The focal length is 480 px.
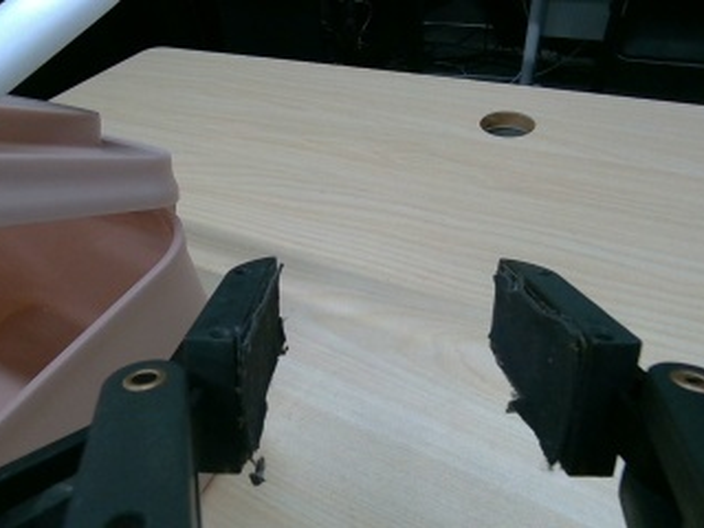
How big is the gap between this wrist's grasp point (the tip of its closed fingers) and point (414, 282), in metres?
0.206

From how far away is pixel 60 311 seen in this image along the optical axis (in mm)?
317

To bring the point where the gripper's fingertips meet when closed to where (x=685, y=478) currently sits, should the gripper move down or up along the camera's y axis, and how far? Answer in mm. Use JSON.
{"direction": "down", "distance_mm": 17}

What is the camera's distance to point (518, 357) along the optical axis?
0.292 ft

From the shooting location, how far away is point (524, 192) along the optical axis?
373 millimetres

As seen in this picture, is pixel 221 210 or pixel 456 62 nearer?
pixel 221 210

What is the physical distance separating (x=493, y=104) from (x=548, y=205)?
0.548 ft

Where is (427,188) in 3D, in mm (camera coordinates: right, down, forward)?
(61, -61, 388)

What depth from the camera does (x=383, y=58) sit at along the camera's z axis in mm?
2011

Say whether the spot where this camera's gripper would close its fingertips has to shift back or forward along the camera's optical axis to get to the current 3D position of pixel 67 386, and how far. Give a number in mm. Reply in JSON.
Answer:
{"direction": "forward", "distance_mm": 24}

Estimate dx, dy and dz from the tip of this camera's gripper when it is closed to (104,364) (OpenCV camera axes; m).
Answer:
(-0.084, 0.025, 0.034)

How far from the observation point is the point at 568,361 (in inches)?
2.84

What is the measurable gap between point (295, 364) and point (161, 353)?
0.117 metres

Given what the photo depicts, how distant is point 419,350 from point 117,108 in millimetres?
480

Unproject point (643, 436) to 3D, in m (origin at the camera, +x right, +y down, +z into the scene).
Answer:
(0.039, 0.023, 0.065)

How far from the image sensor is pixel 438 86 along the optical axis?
517 mm

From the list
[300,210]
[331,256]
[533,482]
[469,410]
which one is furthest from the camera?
[300,210]

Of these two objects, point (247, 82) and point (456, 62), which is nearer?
point (247, 82)

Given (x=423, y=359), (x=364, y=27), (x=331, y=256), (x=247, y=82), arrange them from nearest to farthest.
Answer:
(x=423, y=359)
(x=331, y=256)
(x=247, y=82)
(x=364, y=27)

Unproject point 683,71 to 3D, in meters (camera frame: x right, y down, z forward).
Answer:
(0.703, -0.409, 1.017)

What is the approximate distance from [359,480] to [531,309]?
17.5 cm

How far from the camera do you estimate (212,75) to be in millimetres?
600

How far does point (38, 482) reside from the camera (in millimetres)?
60

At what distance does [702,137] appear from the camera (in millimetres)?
403

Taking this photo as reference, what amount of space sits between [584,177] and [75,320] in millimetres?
387

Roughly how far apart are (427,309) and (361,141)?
211 mm

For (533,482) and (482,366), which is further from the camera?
(482,366)
